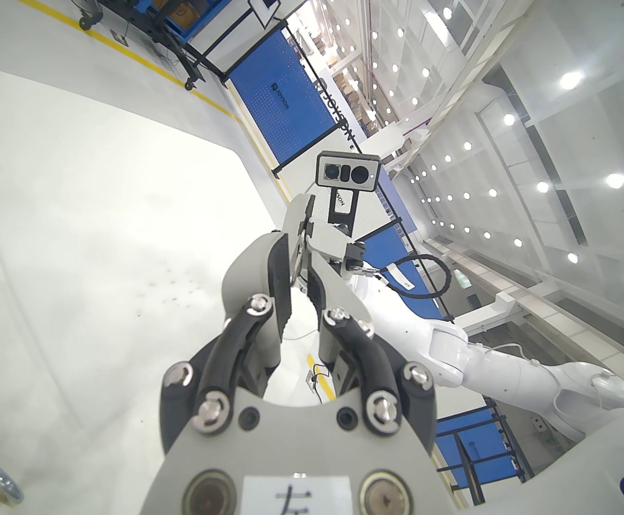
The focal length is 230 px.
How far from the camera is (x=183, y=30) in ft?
7.105

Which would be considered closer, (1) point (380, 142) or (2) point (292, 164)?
(2) point (292, 164)

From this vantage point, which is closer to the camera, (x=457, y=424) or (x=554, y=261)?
(x=457, y=424)

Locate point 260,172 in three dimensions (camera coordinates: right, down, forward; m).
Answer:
(-0.505, -0.998, 2.748)

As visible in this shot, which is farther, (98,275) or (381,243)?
(381,243)

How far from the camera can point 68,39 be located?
110.1cm

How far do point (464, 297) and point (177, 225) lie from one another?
8204 millimetres

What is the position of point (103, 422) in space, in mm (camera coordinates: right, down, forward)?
(-181, 149, 196)

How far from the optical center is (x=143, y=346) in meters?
0.254

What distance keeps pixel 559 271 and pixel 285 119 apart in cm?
652.5

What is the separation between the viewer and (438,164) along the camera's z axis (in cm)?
675.5

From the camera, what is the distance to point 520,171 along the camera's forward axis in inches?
175.18

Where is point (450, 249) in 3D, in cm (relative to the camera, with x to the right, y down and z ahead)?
(473.1, -25.4, 741.3)

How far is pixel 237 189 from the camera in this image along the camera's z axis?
1.980 ft

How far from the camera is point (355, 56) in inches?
239.77

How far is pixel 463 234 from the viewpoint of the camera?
285.09 inches

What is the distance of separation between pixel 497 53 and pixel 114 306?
6.008 m

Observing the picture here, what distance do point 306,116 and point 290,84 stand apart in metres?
0.434

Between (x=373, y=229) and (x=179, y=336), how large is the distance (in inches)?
113.68

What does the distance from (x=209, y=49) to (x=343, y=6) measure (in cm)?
592.2

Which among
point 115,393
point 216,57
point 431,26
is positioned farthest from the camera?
point 431,26

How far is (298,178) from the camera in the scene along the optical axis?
307.5cm

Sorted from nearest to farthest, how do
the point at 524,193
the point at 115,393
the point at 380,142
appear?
the point at 115,393
the point at 524,193
the point at 380,142
